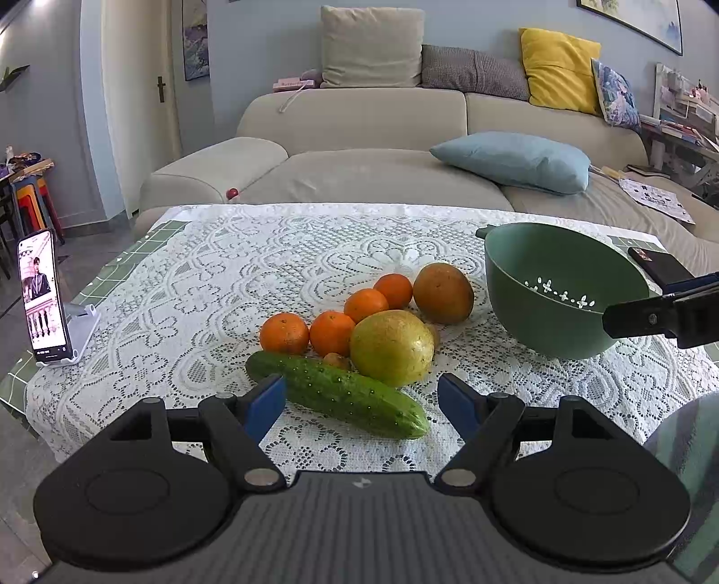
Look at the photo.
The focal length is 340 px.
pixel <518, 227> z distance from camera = 15 in.
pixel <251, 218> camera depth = 25 in.
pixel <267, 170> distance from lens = 42 in.
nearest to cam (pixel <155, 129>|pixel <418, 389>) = Pixel <418, 389>.
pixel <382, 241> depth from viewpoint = 21 in.
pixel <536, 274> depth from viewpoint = 16 in.
